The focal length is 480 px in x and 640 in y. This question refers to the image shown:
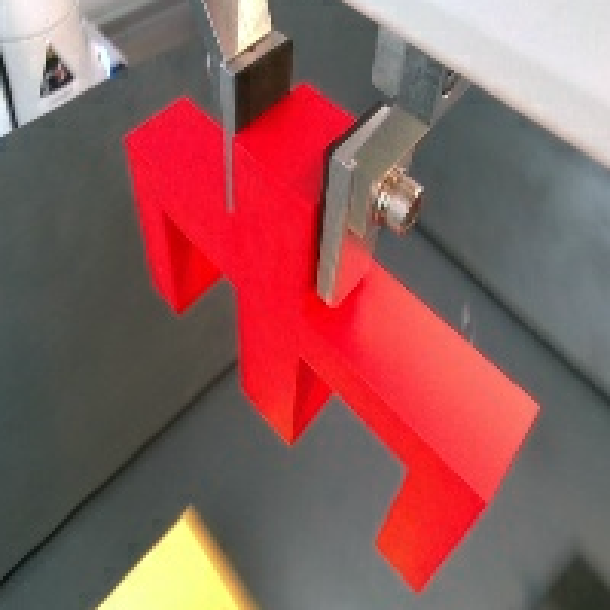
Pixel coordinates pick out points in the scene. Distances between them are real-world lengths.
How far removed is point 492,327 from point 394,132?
1.348 feet

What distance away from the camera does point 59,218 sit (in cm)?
34.4

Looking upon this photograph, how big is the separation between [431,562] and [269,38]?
0.140m

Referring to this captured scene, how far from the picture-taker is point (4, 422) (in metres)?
0.324

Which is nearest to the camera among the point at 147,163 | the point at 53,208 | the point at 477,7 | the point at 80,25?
the point at 477,7

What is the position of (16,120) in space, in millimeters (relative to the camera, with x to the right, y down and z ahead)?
(-277, -134, 440)

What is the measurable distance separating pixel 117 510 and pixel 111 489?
0.050 feet

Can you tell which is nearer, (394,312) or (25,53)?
(394,312)

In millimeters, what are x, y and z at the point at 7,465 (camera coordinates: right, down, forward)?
(-216, 87, 325)

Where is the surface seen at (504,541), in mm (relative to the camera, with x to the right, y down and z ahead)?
(159, 142, 390)

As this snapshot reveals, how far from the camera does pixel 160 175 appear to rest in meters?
0.185

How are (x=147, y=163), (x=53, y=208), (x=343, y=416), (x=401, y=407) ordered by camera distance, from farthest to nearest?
(x=343, y=416), (x=53, y=208), (x=147, y=163), (x=401, y=407)

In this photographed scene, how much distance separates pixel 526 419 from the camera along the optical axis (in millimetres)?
146

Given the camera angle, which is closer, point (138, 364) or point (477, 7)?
point (477, 7)

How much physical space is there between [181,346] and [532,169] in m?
0.353

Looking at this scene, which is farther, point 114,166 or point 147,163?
point 114,166

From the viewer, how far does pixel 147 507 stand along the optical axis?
0.370 meters

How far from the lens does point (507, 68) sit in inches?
2.79

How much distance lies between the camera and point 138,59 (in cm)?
85.6

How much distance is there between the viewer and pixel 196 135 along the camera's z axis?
19.7 centimetres

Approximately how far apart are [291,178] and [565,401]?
1.377ft

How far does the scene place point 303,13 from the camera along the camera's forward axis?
47.3 cm

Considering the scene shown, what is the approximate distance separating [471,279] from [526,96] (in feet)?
1.570
